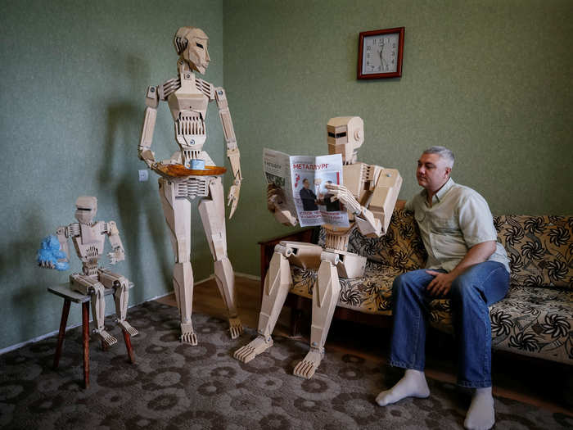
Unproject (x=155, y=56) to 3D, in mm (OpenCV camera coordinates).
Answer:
(-986, -1199, 2961)

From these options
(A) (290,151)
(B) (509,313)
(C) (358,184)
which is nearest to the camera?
(B) (509,313)

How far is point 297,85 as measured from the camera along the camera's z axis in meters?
3.22

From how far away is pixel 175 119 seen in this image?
7.75 ft

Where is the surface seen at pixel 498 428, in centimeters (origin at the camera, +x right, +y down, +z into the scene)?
(89, 90, 164)

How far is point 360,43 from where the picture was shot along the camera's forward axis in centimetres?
287

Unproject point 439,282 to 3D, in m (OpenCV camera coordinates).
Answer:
(0.74, 0.33, 1.90)

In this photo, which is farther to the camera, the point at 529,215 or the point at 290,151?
the point at 290,151

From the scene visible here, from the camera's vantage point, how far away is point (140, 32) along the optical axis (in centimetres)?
283

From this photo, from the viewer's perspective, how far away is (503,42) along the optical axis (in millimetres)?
2469

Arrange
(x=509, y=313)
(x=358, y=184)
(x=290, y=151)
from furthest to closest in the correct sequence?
(x=290, y=151), (x=358, y=184), (x=509, y=313)

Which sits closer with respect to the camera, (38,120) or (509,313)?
(509,313)

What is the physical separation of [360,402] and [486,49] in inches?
89.0

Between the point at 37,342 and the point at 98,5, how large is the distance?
2145 mm

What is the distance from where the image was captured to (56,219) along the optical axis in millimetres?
2439

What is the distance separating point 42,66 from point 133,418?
6.57 ft

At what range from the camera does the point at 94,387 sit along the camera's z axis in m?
1.90

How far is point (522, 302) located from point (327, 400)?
1.07 metres

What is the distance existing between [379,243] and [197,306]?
1424 mm

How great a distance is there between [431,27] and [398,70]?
33 centimetres

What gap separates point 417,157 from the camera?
2.80 meters

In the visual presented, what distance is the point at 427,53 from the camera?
2689mm

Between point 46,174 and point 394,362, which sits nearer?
point 394,362
